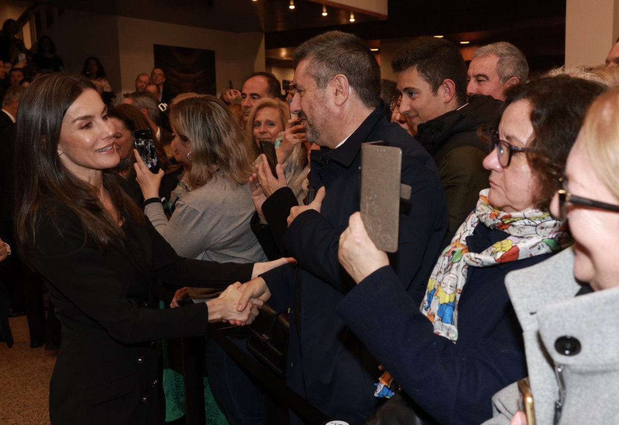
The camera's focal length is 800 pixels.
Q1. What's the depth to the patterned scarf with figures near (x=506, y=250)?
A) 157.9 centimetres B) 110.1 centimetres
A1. A

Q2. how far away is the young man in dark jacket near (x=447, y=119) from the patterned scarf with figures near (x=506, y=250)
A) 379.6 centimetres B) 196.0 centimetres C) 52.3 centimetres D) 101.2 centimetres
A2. D

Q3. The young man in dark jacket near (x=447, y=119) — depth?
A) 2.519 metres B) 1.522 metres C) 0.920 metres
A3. A

